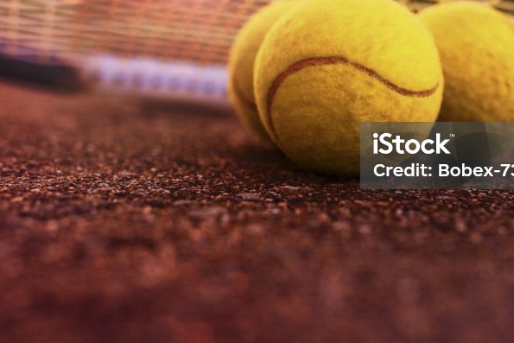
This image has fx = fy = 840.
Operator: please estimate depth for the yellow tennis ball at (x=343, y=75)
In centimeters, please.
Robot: 29.1
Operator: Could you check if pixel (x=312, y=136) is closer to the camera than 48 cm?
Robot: yes
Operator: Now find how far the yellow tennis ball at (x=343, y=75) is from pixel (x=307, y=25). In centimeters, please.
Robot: 2.3
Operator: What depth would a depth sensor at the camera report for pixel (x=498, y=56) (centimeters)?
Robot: 32.8
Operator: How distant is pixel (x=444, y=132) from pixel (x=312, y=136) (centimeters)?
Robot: 5.9
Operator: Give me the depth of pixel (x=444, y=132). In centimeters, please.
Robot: 32.4
